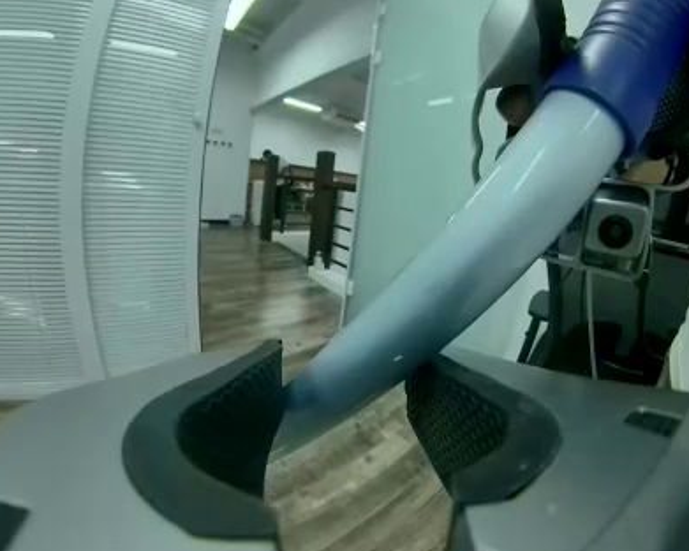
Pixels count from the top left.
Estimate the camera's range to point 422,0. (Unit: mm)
959

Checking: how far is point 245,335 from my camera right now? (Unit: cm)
177.3

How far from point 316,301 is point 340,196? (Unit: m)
1.159

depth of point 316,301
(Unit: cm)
238.6

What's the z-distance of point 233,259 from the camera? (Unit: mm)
3153

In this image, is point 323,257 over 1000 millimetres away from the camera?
yes

